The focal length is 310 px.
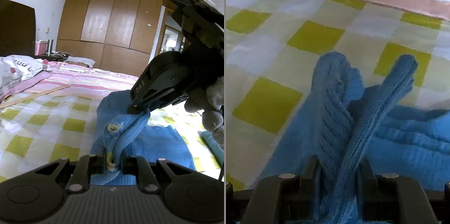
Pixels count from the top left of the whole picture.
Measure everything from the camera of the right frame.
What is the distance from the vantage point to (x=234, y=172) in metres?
0.28

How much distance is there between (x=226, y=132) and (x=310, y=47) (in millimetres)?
144

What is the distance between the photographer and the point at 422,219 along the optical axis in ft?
0.23

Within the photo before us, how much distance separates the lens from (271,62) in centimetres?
35.3

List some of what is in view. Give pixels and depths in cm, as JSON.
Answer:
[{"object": "checked sheet", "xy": [274, 103], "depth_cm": 32.1}]

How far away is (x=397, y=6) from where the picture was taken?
0.43 m

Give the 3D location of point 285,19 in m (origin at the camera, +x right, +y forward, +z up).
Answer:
(-0.072, 0.406, 0.126)

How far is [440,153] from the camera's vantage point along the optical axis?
27.3cm

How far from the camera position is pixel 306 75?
34.4 cm

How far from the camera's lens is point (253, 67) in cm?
34.9

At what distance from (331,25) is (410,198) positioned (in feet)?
1.13

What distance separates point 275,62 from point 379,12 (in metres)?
0.17

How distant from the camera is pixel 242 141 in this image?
29.5cm

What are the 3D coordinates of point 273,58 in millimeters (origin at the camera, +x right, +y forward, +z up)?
(-76, 357, 62)

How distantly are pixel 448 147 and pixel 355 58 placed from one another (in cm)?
15.1
